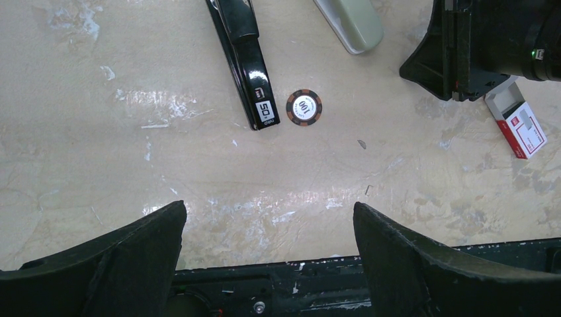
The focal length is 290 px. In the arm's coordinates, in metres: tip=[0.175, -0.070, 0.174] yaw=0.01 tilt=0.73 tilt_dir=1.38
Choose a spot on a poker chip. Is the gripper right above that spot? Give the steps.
Poker chip: at (303, 107)
Going straight down, the gripper lands at: (249, 162)
Offset right in the picture ~ 0.060 m
Offset up in the picture ~ 0.060 m
Picture right, in the arm's axes = (cos(yaw), sin(yaw)) = (cos(0.01), sin(0.01)) = (1.000, 0.010)
Picture up, in the arm's axes = (-sin(yaw), cos(yaw)) = (-0.010, 1.000)
Move = offset right * picture right + offset up * picture up = 0.060 * (1.000, 0.010) + 0.060 * (-0.010, 1.000) = (0.059, 0.061) m
Goal = tip + move = (0.175, -0.070) + (0.059, 0.061) = (0.234, -0.009) m
Distance to move = sqrt(0.059**2 + 0.061**2) = 0.085 m
Lined up (within 0.02 m)? 0.085 >= 0.02, so no
